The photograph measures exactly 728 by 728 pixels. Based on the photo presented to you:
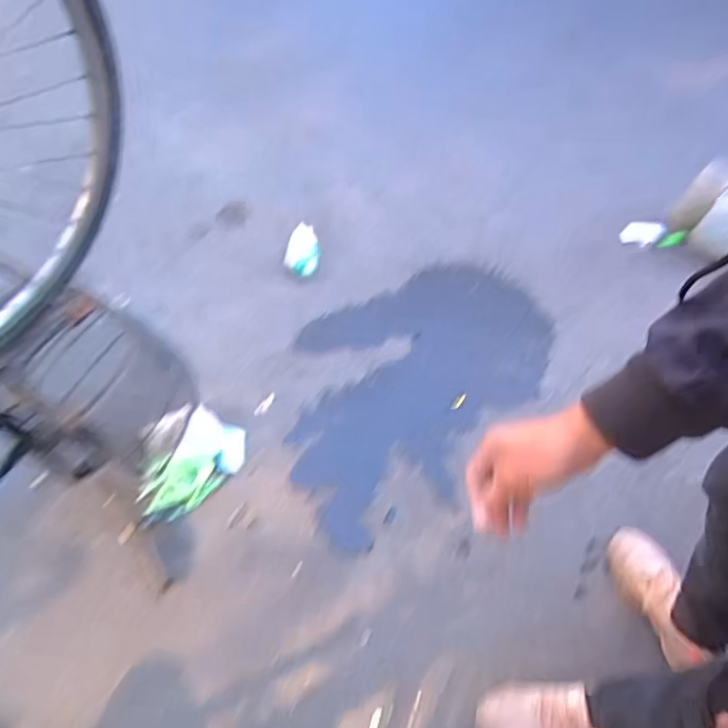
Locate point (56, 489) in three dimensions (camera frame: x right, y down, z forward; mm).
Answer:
(-613, 249, 1095)

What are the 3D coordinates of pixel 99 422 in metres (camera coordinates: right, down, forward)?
(-0.541, 0.118, 1.123)

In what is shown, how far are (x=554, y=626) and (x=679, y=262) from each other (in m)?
1.115

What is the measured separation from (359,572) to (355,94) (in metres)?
1.387

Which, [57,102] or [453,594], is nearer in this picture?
[57,102]

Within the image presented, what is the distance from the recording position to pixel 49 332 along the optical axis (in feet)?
2.665

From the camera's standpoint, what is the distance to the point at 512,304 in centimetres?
150.0

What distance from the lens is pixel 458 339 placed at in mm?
1395

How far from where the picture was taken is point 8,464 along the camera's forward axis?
0.859 m

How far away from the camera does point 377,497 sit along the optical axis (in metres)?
1.194

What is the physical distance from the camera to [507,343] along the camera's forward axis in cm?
140.6

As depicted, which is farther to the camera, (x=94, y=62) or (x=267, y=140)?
(x=267, y=140)

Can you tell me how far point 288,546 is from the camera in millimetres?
1110

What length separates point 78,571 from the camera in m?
1.064

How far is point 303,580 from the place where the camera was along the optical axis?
3.531 feet

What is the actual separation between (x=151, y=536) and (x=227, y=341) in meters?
0.512

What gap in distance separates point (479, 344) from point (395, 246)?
0.731 m

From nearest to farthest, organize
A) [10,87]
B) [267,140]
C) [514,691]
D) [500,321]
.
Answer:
[10,87]
[514,691]
[500,321]
[267,140]

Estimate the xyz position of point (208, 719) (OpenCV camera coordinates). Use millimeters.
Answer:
(-268, 614, 949)

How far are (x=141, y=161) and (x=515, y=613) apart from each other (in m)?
1.489

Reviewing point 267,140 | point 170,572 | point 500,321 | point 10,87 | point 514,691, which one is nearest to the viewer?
point 10,87

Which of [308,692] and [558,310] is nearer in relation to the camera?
[308,692]

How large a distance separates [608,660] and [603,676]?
0.033 meters
